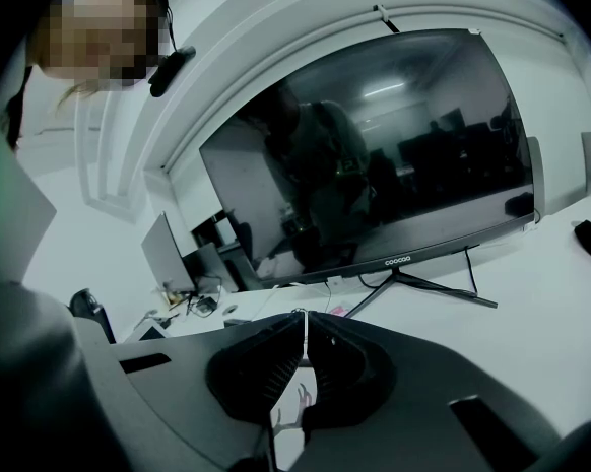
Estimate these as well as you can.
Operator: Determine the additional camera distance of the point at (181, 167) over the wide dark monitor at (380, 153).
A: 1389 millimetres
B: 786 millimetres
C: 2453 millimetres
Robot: B
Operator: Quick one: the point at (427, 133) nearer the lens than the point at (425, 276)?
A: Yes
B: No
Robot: A
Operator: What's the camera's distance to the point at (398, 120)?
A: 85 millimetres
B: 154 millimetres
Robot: B
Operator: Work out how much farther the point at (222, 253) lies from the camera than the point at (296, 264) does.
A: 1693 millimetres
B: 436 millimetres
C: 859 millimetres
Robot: C
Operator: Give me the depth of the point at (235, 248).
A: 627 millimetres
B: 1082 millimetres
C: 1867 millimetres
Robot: B
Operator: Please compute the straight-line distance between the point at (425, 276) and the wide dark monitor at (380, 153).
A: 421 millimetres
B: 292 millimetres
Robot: B
